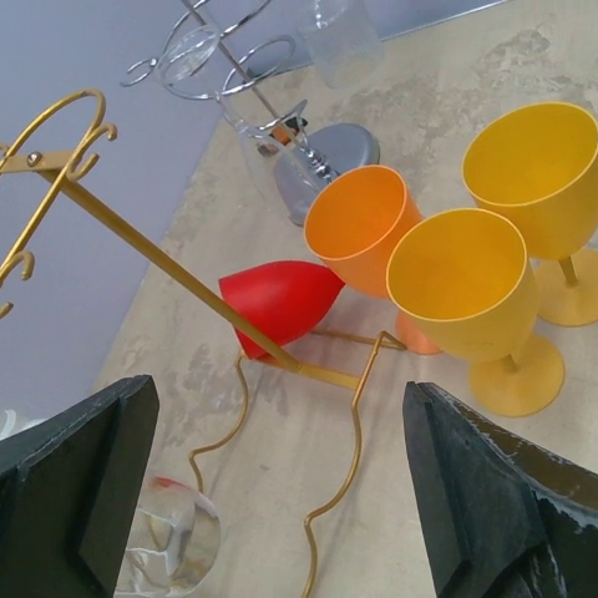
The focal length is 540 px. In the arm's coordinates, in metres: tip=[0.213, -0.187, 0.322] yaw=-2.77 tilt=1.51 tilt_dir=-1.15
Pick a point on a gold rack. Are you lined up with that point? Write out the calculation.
Gold rack: pixel (61, 167)
Going straight down, the gripper lands at: (537, 575)
Offset right in the image ≈ -0.123 m
Offset up in the image ≈ 0.152 m
Image right, in the arm's axes = (cos(yaw), sin(yaw)) = (cos(-2.77), sin(-2.77)) = (-0.932, -0.363)
Image up, in the arm's axes = (-sin(yaw), cos(yaw)) = (0.363, -0.932)
Move = offset right × image right + offset up × image up = -0.123 × (-0.932, -0.363) + 0.152 × (0.363, -0.932) = (0.170, -0.097) m
Goal = tip + move = (0.213, -0.187) + (0.170, -0.097) = (0.383, -0.284) m
Distance to move = √(0.170² + (-0.097)²) = 0.196 m
Lined up (within 0.02 m)? 0.196 ≥ 0.02, so no
